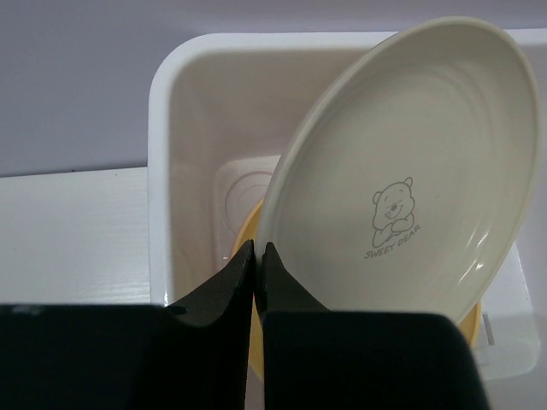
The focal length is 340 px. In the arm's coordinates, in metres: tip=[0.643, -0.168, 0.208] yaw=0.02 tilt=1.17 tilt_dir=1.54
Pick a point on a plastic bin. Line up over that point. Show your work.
Plastic bin: pixel (167, 154)
Spot straight below the gripper: (258, 246)
Gap right in the picture: about -0.049 m
Gap up in the picture: about 0.053 m
Picture right, in the arm's axes = (cos(yaw), sin(yaw)) = (cos(0.02), sin(0.02)) = (1.000, 0.020)
Picture up, in the arm's axes = (-sin(yaw), cos(yaw)) = (-0.020, 1.000)
Move = gap right * picture right + gap up * picture up = -0.049 * (1.000, 0.020) + 0.053 * (-0.020, 1.000) = (-0.050, 0.052) m
Goal = tip + move = (0.643, -0.168) + (-0.050, 0.052) = (0.593, -0.116) m
Distance to move = sqrt((-0.050)^2 + 0.052^2) = 0.072 m
Lined up to begin with (within 0.02 m)? 0.072 >= 0.02, so no
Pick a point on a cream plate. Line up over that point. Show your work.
Cream plate: pixel (402, 196)
Spot straight below the gripper: (258, 246)
Gap right in the picture: about 0.078 m
Gap up in the picture: about 0.031 m
Picture right, in the arm's axes = (cos(yaw), sin(yaw)) = (cos(0.02), sin(0.02)) = (1.000, 0.020)
Picture up, in the arm's axes = (-sin(yaw), cos(yaw)) = (-0.020, 1.000)
Move = gap right * picture right + gap up * picture up = 0.078 * (1.000, 0.020) + 0.031 * (-0.020, 1.000) = (0.077, 0.033) m
Goal = tip + move = (0.643, -0.168) + (0.077, 0.033) = (0.720, -0.135) m
Distance to move = sqrt(0.077^2 + 0.033^2) = 0.084 m
Lined up to begin with (within 0.02 m)? 0.084 >= 0.02, so no
